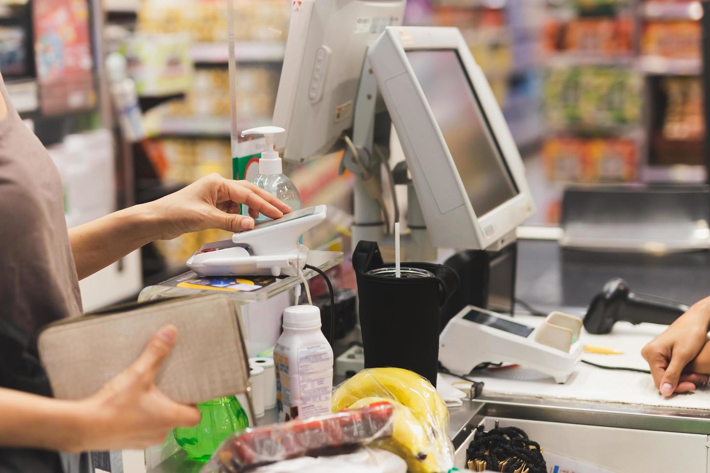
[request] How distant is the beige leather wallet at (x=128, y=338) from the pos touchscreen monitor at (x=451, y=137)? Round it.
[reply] 70 centimetres.
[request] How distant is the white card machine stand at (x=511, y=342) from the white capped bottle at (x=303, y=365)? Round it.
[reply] 43 centimetres.
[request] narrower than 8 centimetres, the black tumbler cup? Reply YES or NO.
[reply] NO.
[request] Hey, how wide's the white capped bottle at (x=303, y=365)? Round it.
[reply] 6 centimetres.
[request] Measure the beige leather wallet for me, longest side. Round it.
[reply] 18 centimetres.
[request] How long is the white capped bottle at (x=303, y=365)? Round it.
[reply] 11 centimetres.
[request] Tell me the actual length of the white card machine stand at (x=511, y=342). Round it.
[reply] 19 centimetres.
